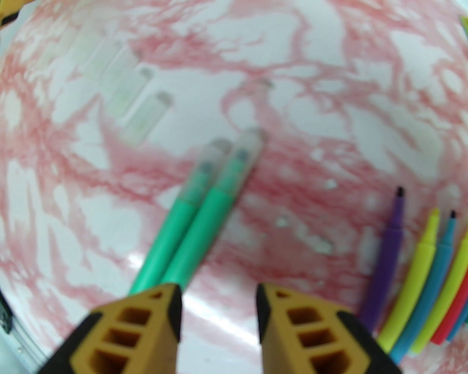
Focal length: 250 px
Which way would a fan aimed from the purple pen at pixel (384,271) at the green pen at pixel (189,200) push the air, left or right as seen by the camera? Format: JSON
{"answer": "left"}
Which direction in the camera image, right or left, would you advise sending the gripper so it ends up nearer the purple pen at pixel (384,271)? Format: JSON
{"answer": "right"}
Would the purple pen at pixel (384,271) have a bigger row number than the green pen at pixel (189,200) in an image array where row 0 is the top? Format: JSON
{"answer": "yes"}
